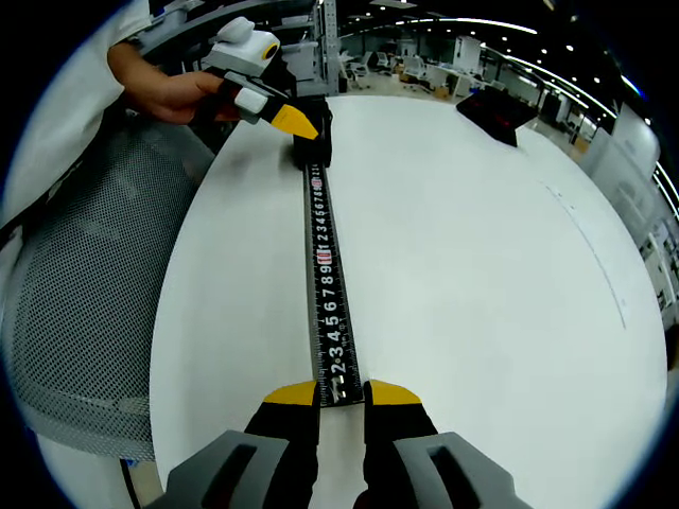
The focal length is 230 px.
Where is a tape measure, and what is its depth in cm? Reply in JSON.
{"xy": [337, 376], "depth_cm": 11.2}
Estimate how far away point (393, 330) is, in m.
0.145
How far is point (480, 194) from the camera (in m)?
0.223
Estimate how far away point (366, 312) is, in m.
0.153
